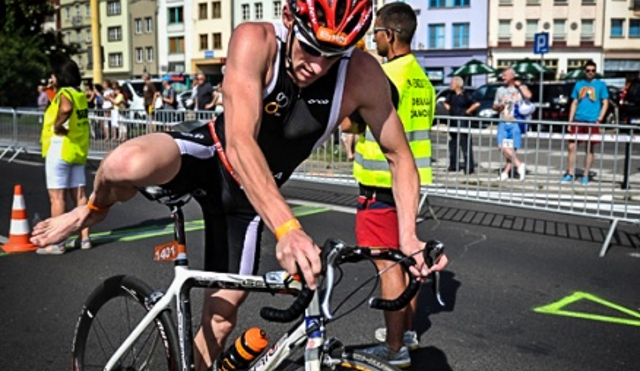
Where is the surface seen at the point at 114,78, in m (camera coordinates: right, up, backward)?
(-21.40, 11.20, -77.97)

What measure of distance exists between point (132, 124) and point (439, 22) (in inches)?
1895

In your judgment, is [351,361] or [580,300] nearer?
[351,361]

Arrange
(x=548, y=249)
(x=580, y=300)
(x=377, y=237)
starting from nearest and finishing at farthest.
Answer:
(x=377, y=237)
(x=580, y=300)
(x=548, y=249)

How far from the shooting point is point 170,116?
14.9m

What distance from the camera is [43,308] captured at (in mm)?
5773

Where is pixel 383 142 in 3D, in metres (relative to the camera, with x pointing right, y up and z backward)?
(0.27, 0.18, -3.12)

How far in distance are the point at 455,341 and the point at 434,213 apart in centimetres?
506

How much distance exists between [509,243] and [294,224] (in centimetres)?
644

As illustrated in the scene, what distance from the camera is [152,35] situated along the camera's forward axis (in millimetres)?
73189

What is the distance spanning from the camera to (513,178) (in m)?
9.41

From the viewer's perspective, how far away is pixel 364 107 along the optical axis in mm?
3090

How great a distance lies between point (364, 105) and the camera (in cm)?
309

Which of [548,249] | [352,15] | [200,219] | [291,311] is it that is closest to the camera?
[291,311]

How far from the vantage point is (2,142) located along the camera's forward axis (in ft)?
63.2

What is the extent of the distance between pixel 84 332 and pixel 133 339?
0.46 m

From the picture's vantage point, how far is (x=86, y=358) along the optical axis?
11.2 ft

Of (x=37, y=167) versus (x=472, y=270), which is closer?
(x=472, y=270)

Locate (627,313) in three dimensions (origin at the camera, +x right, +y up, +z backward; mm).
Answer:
(2410, -1001, -5729)

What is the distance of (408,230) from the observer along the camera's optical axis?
2737 millimetres

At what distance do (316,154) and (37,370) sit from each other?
812 centimetres

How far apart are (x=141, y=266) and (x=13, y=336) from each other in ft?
6.53

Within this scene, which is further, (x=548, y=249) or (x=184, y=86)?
(x=184, y=86)
